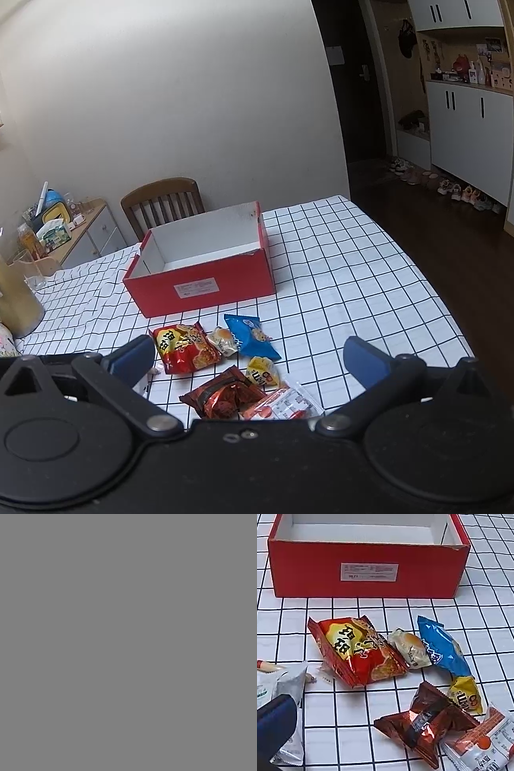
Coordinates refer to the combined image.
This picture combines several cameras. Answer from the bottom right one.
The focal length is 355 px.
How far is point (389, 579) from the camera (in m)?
0.523
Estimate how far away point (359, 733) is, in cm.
39.4
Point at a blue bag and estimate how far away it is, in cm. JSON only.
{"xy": [443, 648], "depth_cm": 44.6}
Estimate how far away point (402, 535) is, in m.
0.677
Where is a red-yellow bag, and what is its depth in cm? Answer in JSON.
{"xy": [357, 651], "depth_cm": 41.6}
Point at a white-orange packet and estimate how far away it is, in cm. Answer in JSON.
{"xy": [487, 747], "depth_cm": 37.0}
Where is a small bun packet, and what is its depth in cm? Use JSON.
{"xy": [412, 648], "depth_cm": 44.9}
